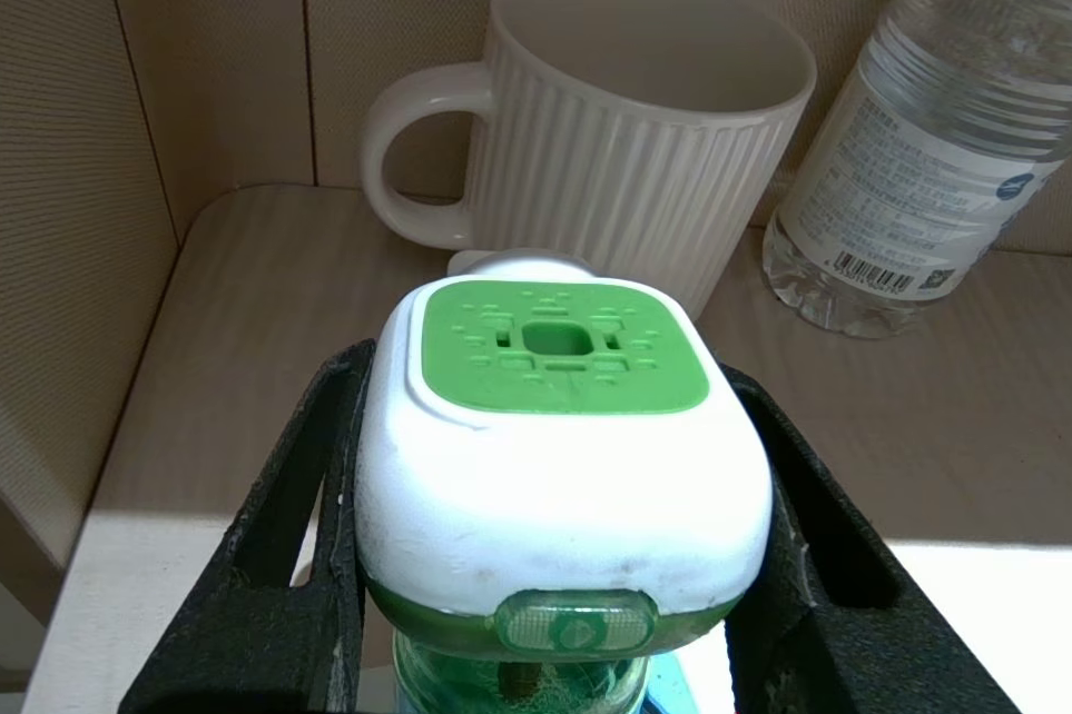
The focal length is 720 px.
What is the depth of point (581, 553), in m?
0.08
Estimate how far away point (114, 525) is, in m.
0.21
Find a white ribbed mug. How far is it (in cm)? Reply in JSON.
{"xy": [645, 146], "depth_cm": 19.0}
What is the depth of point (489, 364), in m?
0.09
